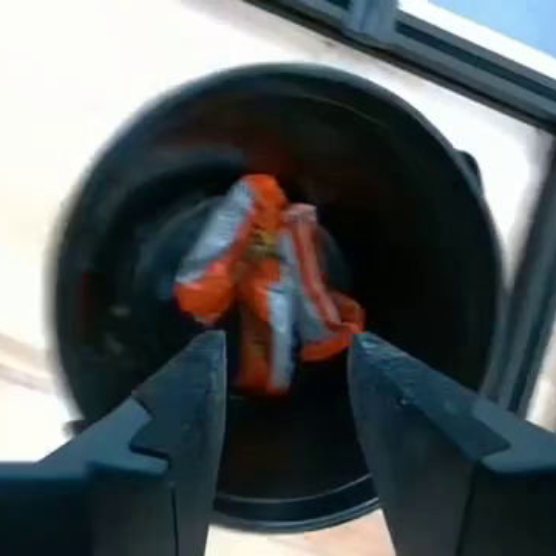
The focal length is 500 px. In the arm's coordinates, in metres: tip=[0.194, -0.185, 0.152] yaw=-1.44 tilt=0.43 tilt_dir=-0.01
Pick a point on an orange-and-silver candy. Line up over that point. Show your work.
Orange-and-silver candy: at (263, 298)
Where the gripper would land: (254, 332)
Error right in the image ≈ 0.004 m
Error up in the image ≈ 0.016 m
Image right, in the arm's axes = (cos(yaw), sin(yaw)) = (cos(-1.44), sin(-1.44)) = (0.130, -0.991)
Image up, in the arm's axes = (-sin(yaw), cos(yaw)) = (0.991, 0.130)
Move = error right × image right + error up × image up = 0.004 × (0.130, -0.991) + 0.016 × (0.991, 0.130) = (0.016, -0.002) m
Target = tip + move = (0.194, -0.185) + (0.016, -0.002) = (0.210, -0.187) m
Length of the move = √(0.016² + (-0.002)²) = 0.016 m
Already lined up (within 0.02 m)? 0.016 < 0.02, so yes
